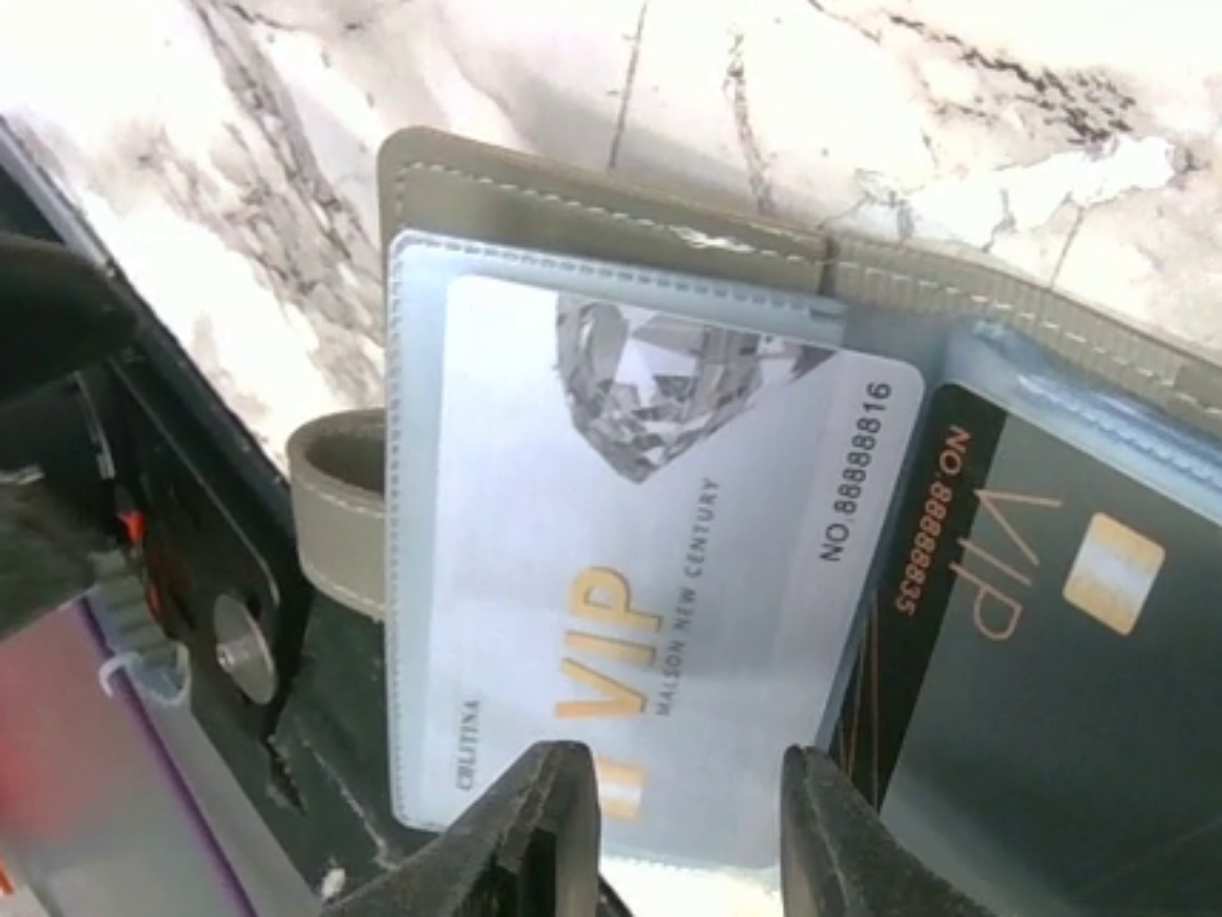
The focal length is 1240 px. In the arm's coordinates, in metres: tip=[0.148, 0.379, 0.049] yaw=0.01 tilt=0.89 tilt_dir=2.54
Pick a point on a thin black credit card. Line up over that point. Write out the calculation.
Thin black credit card: pixel (1118, 679)
Going straight down, the gripper lands at: (781, 722)
Error right in the picture ~ 0.042 m
Error up in the picture ~ 0.020 m
Picture right, in the arm's axes = (cos(yaw), sin(yaw)) = (cos(0.01), sin(0.01)) = (1.000, 0.010)
Picture up, in the arm's axes = (-sin(yaw), cos(yaw)) = (-0.010, 1.000)
Move = error right * picture right + error up * picture up = 0.042 * (1.000, 0.010) + 0.020 * (-0.010, 1.000) = (0.042, 0.020) m
Goal = tip + move = (0.148, 0.379) + (0.042, 0.020) = (0.190, 0.399) m
Length of the move = sqrt(0.042**2 + 0.020**2) = 0.047 m
Already lined up (within 0.02 m)? 0.047 >= 0.02, so no
